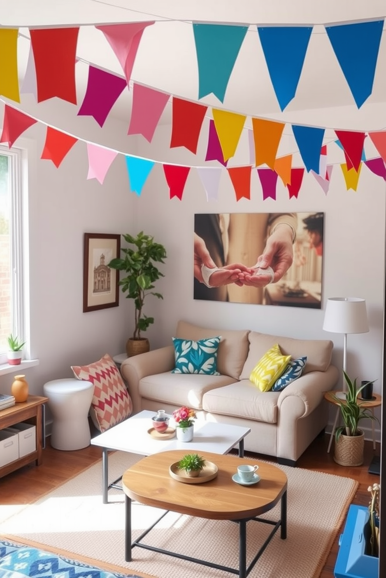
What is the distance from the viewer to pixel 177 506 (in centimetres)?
251

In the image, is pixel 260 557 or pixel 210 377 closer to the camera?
pixel 260 557

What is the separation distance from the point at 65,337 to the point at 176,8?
9.13 feet

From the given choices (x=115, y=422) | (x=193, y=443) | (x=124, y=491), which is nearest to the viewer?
(x=124, y=491)

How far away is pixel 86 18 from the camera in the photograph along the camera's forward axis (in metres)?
2.75

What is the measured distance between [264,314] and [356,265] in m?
0.91

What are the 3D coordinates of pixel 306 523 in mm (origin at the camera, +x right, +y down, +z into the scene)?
(636, 1323, 3100)

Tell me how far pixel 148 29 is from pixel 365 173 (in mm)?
2238

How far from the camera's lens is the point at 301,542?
291cm

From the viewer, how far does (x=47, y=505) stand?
329 cm

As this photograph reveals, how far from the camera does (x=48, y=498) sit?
11.1 ft

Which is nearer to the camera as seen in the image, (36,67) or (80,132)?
(36,67)

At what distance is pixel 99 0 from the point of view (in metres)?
2.51

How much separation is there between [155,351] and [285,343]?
3.72 feet

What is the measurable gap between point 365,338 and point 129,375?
1932 mm

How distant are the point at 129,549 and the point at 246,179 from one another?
7.24 ft

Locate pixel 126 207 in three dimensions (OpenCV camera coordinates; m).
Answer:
(-0.64, -0.78, 5.28)

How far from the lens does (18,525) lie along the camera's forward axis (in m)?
3.06

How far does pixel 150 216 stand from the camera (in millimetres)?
5359

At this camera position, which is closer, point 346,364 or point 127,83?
point 127,83

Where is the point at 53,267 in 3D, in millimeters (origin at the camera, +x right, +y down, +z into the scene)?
(-1104, -167, 4352)

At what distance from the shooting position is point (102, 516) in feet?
10.4

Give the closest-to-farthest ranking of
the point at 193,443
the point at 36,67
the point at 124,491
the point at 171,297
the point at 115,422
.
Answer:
the point at 36,67
the point at 124,491
the point at 193,443
the point at 115,422
the point at 171,297
